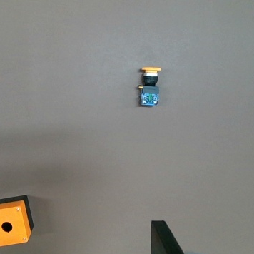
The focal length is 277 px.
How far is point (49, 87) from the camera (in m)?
0.574
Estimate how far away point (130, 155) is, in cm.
59.1
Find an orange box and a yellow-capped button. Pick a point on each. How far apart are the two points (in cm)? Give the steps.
Orange box: at (9, 221), depth ~ 54.8 cm
Yellow-capped button: at (150, 86), depth ~ 55.1 cm
Offset across the image ~ 38.9 cm
Depth offset = 55.1 - 54.8 = 0.3 cm
Distance = sqrt(offset across the image**2 + depth offset**2) = sqrt(38.9**2 + 0.3**2) = 38.9 cm
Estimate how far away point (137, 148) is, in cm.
58.9
